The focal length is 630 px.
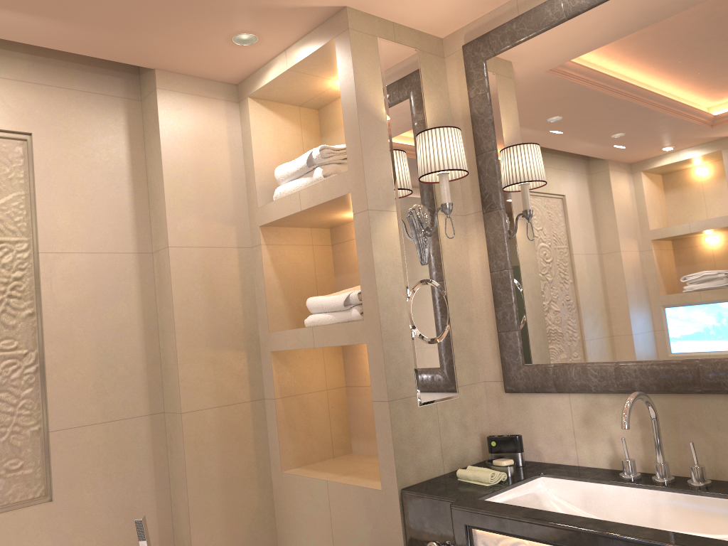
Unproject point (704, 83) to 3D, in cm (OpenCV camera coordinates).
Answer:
(95, -53, 176)

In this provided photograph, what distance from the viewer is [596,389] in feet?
6.60

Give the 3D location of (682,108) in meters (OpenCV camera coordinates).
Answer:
(0.91, -0.47, 1.81)

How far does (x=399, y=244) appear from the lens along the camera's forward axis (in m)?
2.20

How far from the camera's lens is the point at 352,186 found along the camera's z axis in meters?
2.18

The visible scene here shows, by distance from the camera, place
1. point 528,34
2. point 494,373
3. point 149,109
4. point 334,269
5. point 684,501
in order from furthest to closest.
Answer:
point 334,269, point 149,109, point 494,373, point 528,34, point 684,501

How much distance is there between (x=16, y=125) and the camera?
229 cm

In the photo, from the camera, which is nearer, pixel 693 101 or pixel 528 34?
pixel 693 101

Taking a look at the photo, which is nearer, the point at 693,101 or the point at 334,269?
the point at 693,101

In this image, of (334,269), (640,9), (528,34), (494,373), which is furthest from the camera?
(334,269)

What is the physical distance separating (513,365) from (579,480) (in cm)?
44

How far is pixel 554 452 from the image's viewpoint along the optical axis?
2.17 metres

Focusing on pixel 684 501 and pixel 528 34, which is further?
pixel 528 34

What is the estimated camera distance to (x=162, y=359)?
8.22 ft

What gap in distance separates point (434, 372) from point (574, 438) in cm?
51

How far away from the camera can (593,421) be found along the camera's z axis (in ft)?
6.74

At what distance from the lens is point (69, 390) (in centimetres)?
228

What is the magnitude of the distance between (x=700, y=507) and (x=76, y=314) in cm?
212

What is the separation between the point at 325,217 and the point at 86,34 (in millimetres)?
1090

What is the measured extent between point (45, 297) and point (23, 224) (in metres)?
0.28

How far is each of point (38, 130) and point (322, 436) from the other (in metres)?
1.64

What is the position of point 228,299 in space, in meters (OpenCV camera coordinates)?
(-0.56, 0.11, 2.58)

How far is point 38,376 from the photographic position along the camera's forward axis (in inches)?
88.4
